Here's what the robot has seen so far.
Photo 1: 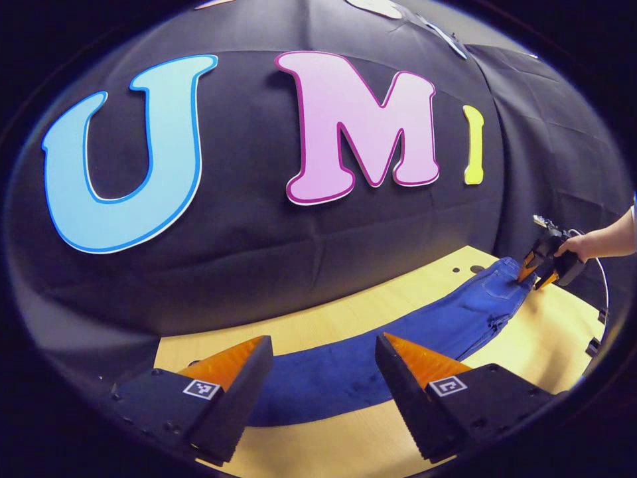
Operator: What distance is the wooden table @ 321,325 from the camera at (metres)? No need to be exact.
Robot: approx. 0.45m
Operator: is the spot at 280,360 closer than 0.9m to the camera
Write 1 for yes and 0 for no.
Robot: 1
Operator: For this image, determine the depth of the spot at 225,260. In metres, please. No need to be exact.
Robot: approx. 0.32m
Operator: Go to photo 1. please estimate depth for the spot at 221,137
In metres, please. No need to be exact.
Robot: approx. 0.23m
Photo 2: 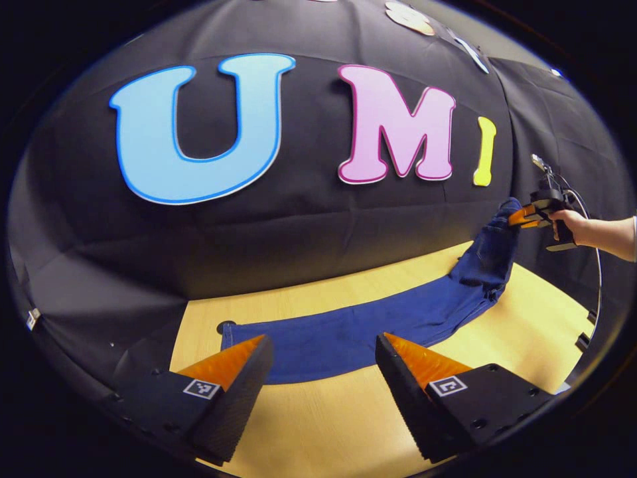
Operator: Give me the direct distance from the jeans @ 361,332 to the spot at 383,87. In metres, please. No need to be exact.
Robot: approx. 0.59m
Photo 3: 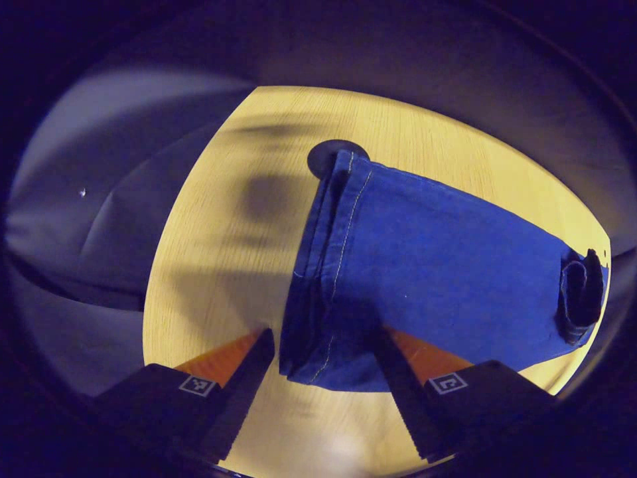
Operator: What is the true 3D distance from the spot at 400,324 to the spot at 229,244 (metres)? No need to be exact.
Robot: approx. 0.16m
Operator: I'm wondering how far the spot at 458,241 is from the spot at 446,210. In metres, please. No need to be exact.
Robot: approx. 0.03m
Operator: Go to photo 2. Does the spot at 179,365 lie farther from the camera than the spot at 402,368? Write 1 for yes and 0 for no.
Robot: 1
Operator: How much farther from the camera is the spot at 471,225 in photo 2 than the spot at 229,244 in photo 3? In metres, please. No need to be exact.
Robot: 0.47m
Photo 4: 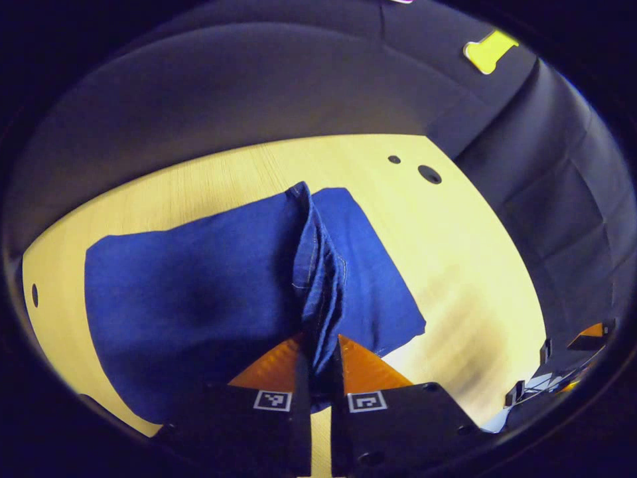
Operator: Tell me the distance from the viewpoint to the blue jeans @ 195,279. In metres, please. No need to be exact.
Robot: approx. 0.16m
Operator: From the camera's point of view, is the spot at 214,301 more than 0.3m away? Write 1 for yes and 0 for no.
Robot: 0
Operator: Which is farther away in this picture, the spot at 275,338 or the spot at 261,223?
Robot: the spot at 261,223
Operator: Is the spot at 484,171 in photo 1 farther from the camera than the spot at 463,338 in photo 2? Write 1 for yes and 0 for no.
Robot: 1
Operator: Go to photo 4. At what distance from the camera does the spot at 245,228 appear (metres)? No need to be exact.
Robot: approx. 0.19m
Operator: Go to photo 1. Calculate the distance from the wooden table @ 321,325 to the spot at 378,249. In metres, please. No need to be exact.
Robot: approx. 0.23m
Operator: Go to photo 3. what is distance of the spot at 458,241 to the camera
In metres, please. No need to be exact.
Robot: approx. 0.16m
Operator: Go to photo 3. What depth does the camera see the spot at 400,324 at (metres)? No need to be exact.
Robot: approx. 0.14m
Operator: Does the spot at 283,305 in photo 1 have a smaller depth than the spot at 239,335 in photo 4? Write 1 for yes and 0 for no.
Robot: 0
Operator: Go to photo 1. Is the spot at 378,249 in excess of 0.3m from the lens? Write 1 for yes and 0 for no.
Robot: 1
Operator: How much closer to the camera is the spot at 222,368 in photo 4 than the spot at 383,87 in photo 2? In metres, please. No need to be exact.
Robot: 0.19m
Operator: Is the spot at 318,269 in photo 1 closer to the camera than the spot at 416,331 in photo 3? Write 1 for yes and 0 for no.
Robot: 0
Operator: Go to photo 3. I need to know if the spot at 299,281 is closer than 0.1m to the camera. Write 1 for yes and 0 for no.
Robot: 0
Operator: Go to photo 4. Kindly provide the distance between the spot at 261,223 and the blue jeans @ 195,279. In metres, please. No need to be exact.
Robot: approx. 0.09m
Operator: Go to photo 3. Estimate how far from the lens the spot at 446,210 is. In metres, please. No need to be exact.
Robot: approx. 0.17m
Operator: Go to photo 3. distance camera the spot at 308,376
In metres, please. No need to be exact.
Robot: approx. 0.13m
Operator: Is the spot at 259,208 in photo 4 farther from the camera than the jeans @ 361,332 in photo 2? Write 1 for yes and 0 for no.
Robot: 0
